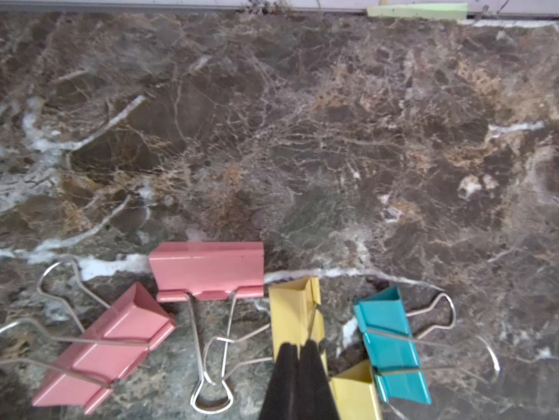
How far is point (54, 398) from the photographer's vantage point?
0.12m

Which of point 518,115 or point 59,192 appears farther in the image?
point 518,115

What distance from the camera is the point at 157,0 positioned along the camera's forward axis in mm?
159

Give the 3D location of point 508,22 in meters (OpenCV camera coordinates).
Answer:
(0.152, -0.116, 0.166)

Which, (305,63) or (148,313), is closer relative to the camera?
(148,313)

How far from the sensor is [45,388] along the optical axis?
11.4 centimetres

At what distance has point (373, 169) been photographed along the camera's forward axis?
15.3 cm

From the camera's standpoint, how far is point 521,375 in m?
0.16

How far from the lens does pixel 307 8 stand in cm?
16.9

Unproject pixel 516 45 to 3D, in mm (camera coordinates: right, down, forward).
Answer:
(157, -101, 166)

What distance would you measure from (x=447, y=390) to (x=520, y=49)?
208mm

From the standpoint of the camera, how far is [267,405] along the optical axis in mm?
67

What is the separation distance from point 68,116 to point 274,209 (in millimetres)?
111

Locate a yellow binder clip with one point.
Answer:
(295, 314)

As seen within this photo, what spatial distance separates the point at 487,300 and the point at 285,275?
127mm

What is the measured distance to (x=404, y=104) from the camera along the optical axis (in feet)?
0.51

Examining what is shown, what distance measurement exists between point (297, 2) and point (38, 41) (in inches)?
5.59
